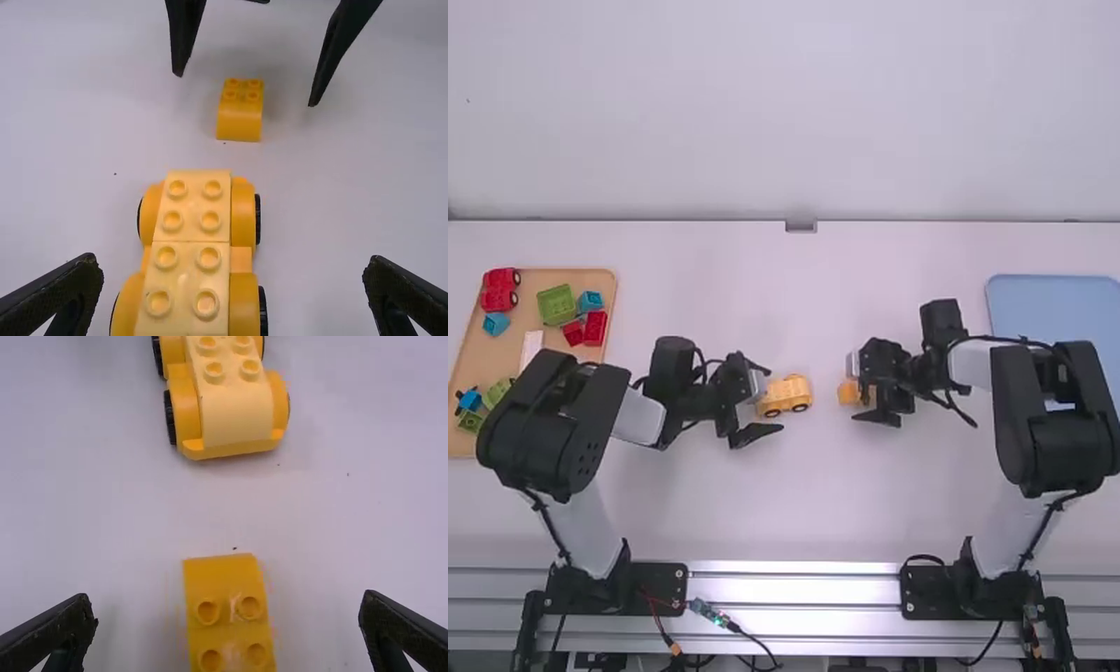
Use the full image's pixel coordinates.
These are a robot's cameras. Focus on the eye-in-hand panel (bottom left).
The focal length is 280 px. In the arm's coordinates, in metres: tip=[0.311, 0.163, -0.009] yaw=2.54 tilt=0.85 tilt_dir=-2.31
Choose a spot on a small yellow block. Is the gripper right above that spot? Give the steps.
Small yellow block: at (227, 581)
Spot straight below the gripper: (224, 608)
Error right in the image ≈ 0.002 m
Error up in the image ≈ 0.010 m
Image right, in the arm's axes = (cos(yaw), sin(yaw)) = (cos(2.54), sin(2.54)) = (-0.824, 0.566)
Image up, in the arm's axes = (-sin(yaw), cos(yaw)) = (-0.566, -0.824)
Move = error right × image right + error up × image up = 0.002 × (-0.824, 0.566) + 0.010 × (-0.566, -0.824) = (-0.007, -0.007) m
Target = tip + move = (0.311, 0.163) + (-0.007, -0.007) = (0.304, 0.156) m
Distance to move = √((-0.007)² + (-0.007)²) = 0.010 m
Lined up (within 0.02 m)? 0.010 < 0.02, so yes
